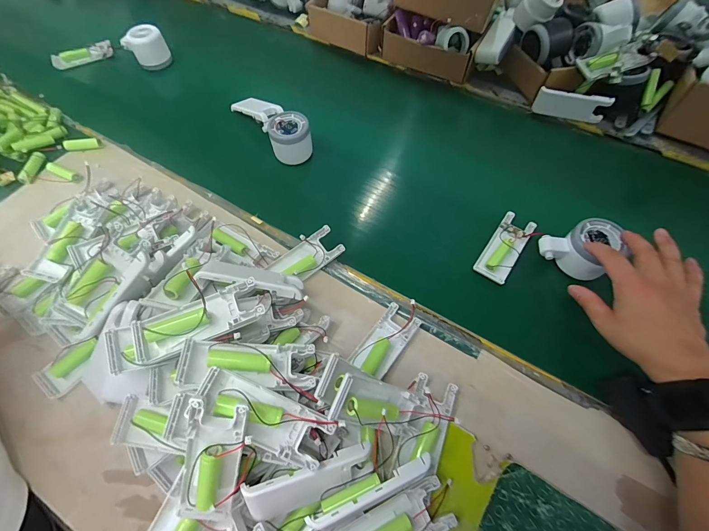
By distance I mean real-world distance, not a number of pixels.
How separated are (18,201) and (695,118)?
951 mm

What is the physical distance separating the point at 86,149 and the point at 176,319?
40.9 cm

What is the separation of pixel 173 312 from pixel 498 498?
12.92 inches

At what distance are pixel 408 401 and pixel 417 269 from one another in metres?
0.754

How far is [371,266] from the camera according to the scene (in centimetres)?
117.0

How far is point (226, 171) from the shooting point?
43.71 inches

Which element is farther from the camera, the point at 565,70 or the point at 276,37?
the point at 276,37

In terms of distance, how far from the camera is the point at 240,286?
30.3cm

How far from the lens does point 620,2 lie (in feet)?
1.817

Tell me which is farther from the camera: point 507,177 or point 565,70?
point 507,177

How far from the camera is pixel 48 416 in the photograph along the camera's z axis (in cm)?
33.7

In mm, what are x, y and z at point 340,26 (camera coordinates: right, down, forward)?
(-26, -455, 642)

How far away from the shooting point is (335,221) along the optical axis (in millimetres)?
1142

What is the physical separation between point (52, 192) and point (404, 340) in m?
0.524

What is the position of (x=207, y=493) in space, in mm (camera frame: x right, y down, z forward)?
(-105, 163, 241)

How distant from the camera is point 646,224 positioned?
0.643m

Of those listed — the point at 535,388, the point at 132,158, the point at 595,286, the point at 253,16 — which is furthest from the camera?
the point at 253,16

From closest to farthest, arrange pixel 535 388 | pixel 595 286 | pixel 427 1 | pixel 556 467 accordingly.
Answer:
pixel 556 467 < pixel 535 388 < pixel 595 286 < pixel 427 1

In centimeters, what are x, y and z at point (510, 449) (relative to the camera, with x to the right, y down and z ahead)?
(14.6, 17.2, 31.6)

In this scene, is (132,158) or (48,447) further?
(132,158)

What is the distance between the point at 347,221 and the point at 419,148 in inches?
16.50

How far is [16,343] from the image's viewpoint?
1.221ft

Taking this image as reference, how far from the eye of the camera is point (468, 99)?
615 mm
